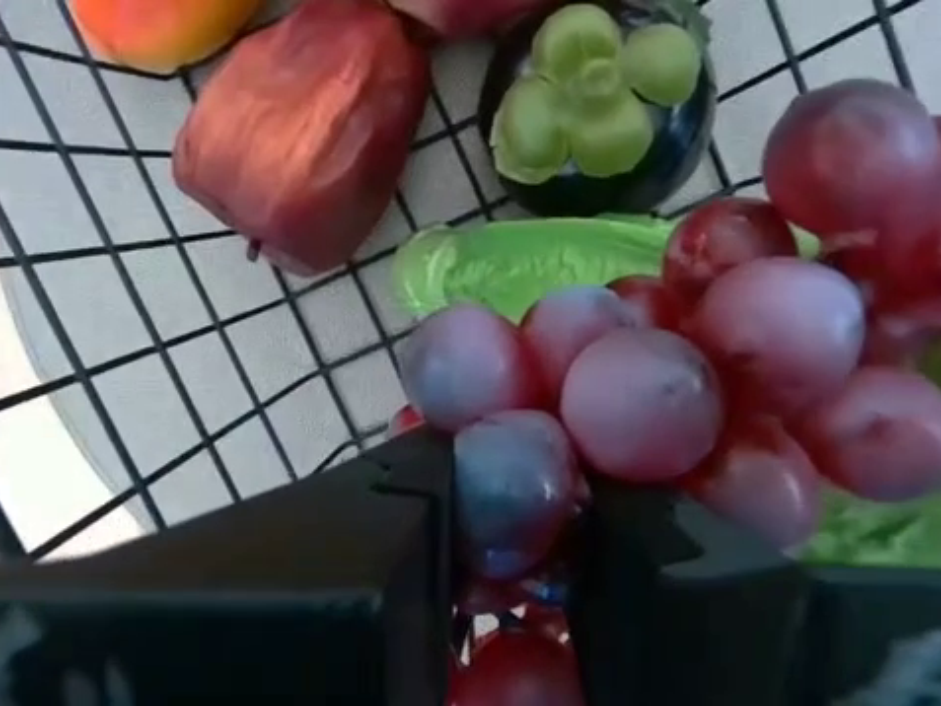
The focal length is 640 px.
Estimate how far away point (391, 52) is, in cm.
15.7
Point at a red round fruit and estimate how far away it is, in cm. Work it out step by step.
Position in the image: (732, 233)
Edges: (664, 270), (780, 216)
Size in pixels = sqrt((780 - 664)^2 + (270 - 216)^2) = 128 px
Actual size: about 1.6 cm
Distance = focal length * actual size / size in pixels = 640 * 1.6 / 128 = 8.0 cm
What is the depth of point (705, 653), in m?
0.044
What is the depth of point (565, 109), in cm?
14.1
